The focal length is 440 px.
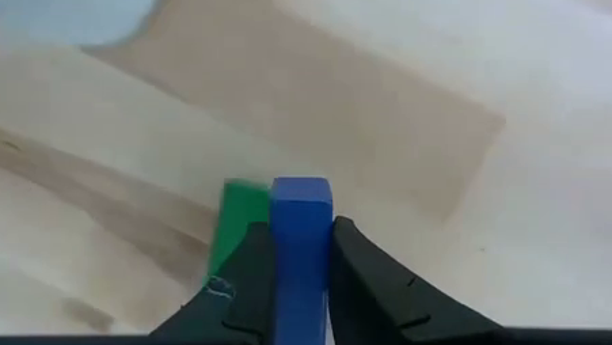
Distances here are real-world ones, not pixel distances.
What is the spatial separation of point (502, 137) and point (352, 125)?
52 mm

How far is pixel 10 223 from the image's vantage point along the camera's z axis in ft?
0.540

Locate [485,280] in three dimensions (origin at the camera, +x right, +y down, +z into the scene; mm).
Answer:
(63, 39, 164)

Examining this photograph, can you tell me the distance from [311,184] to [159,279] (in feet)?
0.284

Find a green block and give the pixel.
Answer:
(238, 230)

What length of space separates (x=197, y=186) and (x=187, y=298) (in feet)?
0.142

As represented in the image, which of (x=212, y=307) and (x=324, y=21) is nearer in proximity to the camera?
(x=212, y=307)

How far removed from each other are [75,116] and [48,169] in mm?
24

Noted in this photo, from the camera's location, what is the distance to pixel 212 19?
0.157 m

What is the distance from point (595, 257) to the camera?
0.163 metres

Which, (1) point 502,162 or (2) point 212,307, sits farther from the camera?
(1) point 502,162

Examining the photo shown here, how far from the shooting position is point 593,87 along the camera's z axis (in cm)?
15.8

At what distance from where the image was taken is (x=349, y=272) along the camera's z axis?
0.269 feet

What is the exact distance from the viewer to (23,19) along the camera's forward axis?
0.156 m

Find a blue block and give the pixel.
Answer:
(300, 266)

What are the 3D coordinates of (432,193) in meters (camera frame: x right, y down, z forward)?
(0.044, 0.007, 0.162)

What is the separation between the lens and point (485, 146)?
16.0 centimetres

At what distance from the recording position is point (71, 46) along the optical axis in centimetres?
15.8
